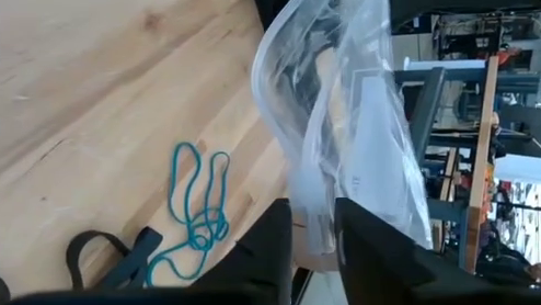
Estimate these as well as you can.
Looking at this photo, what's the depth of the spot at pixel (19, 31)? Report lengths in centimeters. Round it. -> 22 cm
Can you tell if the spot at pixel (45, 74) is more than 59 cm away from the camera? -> nope
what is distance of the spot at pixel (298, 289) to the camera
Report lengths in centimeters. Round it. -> 56 cm
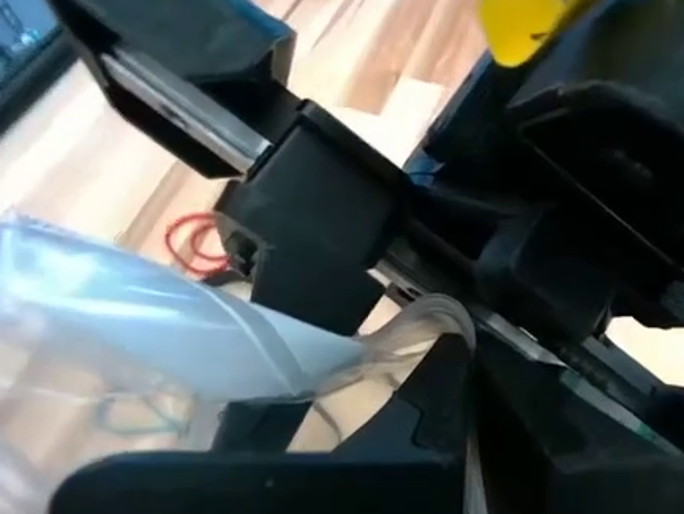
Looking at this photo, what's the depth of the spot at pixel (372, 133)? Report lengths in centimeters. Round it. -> 40 cm
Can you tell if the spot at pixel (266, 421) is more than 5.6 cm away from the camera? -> yep
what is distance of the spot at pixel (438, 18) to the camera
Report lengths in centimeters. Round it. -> 47 cm
